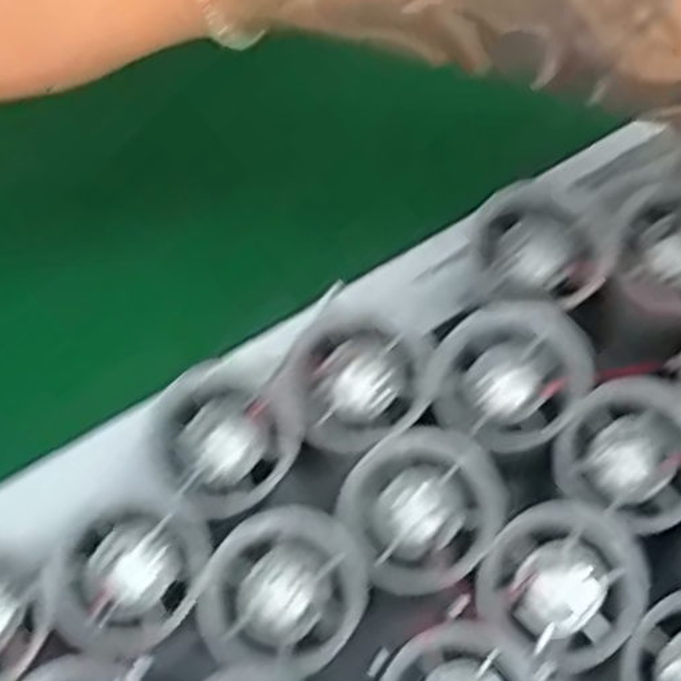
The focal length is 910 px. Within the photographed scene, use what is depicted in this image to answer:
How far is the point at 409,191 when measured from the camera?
0.47 metres

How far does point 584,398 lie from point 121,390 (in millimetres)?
224

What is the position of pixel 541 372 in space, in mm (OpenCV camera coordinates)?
(79, 13, 352)

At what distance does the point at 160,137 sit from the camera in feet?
1.50

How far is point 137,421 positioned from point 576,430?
169 millimetres

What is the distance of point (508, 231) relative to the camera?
1.244ft

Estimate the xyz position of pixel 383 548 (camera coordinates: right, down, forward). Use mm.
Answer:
(16, 77, 328)

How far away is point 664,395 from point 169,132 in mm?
265

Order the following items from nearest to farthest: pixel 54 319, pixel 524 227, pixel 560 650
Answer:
pixel 560 650, pixel 524 227, pixel 54 319

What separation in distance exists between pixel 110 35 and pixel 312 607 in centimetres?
20.2

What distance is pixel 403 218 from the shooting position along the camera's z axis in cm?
46.7

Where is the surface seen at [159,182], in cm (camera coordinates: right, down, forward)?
(-8.8, -7.5, 46.0)

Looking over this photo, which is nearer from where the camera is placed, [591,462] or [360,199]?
[591,462]

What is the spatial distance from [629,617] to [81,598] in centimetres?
19.9

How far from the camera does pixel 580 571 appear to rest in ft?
1.08

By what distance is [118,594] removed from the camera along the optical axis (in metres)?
0.33

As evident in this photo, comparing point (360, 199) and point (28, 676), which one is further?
point (360, 199)

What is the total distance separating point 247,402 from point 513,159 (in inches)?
7.40

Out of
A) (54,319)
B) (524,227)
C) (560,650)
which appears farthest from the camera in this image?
(54,319)

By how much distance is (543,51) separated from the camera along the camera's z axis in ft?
0.88

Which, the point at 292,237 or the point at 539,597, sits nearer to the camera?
the point at 539,597

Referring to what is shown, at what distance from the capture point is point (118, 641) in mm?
316

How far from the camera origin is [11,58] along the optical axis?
11.87 inches
